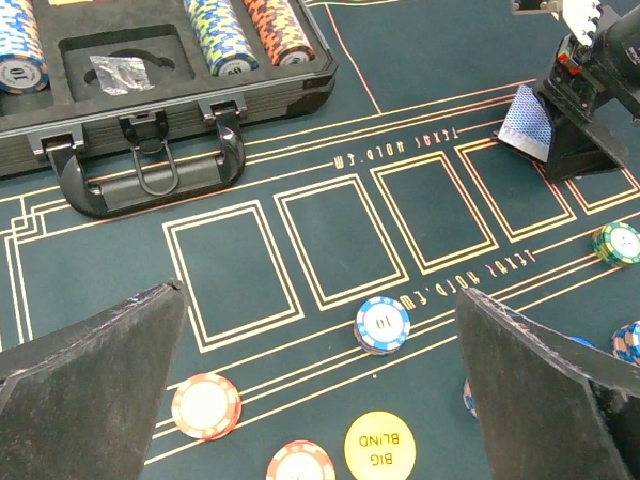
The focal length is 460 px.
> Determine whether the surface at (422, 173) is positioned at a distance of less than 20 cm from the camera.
no
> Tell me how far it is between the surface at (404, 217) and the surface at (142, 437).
about 31.0 cm
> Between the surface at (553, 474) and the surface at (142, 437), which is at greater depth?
the surface at (142, 437)
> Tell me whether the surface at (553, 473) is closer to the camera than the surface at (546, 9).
yes
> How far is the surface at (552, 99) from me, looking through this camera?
about 35.1 cm
